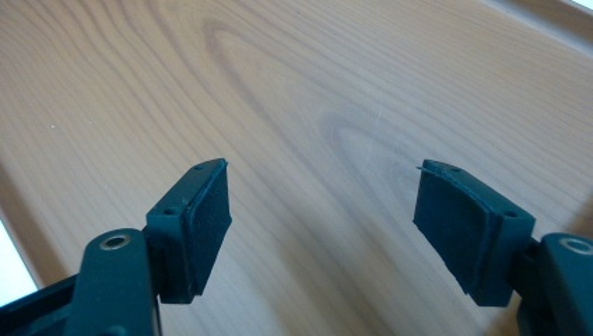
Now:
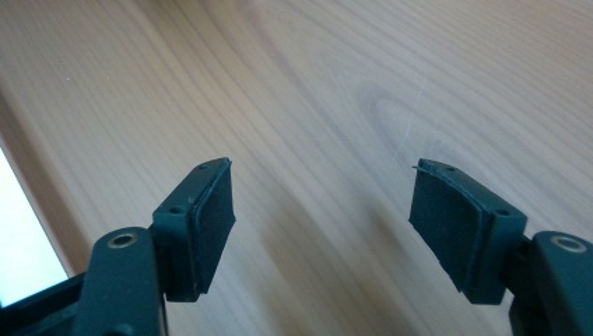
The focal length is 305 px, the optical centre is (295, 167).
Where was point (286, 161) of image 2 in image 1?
[258, 191]
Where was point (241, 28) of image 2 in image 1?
[212, 70]
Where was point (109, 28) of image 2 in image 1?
[90, 77]
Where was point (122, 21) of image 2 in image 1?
[102, 70]
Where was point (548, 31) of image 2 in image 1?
[488, 57]
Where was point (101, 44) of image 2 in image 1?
[83, 92]
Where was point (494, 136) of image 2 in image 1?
[447, 155]
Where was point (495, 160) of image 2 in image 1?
hidden
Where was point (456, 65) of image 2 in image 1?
[409, 92]
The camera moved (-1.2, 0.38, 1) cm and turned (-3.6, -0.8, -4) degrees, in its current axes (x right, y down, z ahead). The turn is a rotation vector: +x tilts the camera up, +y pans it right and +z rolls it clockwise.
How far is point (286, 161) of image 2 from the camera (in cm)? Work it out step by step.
Same point in image 1: (258, 191)
Lens distortion: small
Corrected for the turn = (258, 191) rotated by (3.6, 0.8, 4) degrees = (261, 169)
Shift in x = 261 - 286 = -25 px
Pixels from centre = 261 - 295 = -34 px
Depth = (focal length * move right - pixels from centre * move ahead) / shift = (305 * (-1.2) - (-34) * 1) / (-25) = (-366 - (-34)) / (-25) = -332 / (-25) = 13.3 cm
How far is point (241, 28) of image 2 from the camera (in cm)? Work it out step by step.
Same point in image 1: (212, 70)
Lens distortion: small
Corrected for the turn = (212, 70) rotated by (3.6, 0.8, 4) degrees = (222, 43)
Shift in x = 222 - 241 = -19 px
Pixels from centre = 222 - 295 = -73 px
Depth = (focal length * move right - pixels from centre * move ahead) / shift = (305 * (-1.2) - (-73) * 1) / (-19) = (-366 - (-73)) / (-19) = -293 / (-19) = 15.4 cm
